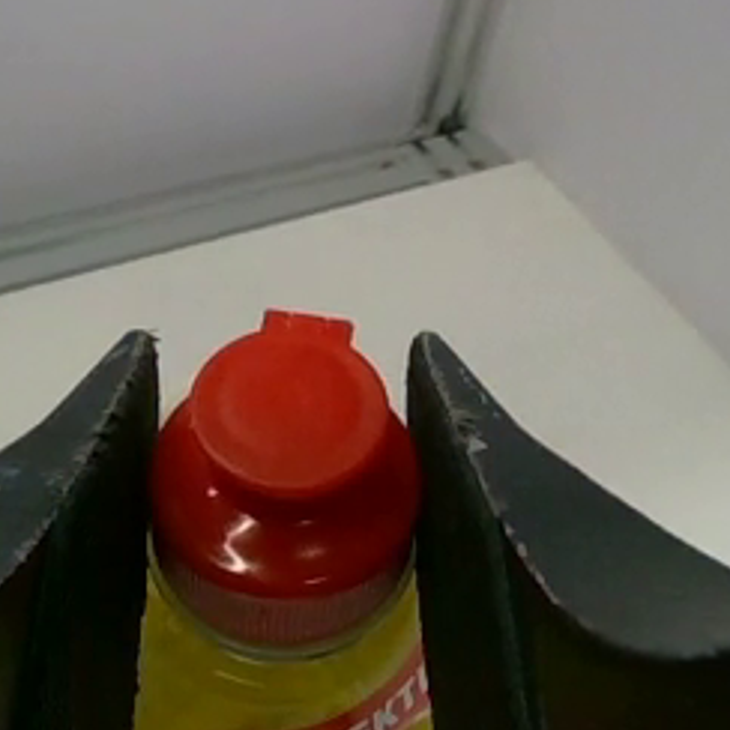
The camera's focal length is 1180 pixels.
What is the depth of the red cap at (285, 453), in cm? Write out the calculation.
Actual size ≈ 3.4 cm
Edges: (285, 312), (285, 647)
Apparent size = 647 - 312 = 335 px
Depth = focal length × actual size / apparent size = 1180 × 3.4 / 335 = 12.0 cm
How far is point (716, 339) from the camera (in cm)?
72.8
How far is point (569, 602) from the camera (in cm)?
6.9
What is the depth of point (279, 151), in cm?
86.4
